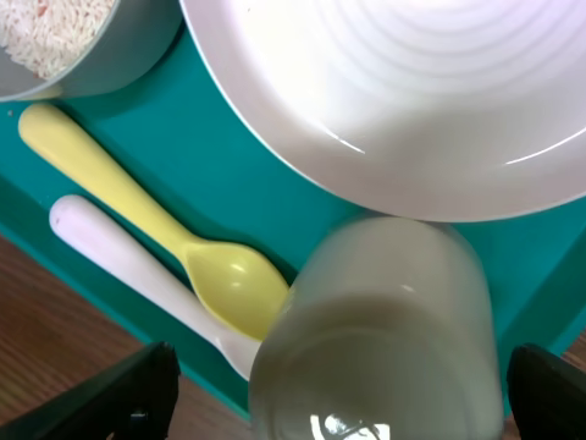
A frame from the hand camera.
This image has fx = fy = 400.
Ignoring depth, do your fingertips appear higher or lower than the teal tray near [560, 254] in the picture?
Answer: lower
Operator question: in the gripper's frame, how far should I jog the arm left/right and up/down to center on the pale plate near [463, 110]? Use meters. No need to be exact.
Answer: right by 0.05 meters; up by 0.05 meters
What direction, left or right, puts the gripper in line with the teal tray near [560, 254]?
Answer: right
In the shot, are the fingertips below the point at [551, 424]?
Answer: no
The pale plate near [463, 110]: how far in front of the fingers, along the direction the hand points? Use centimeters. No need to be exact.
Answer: 8 centimeters
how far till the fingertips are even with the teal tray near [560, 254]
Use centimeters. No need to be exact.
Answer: 6 centimeters
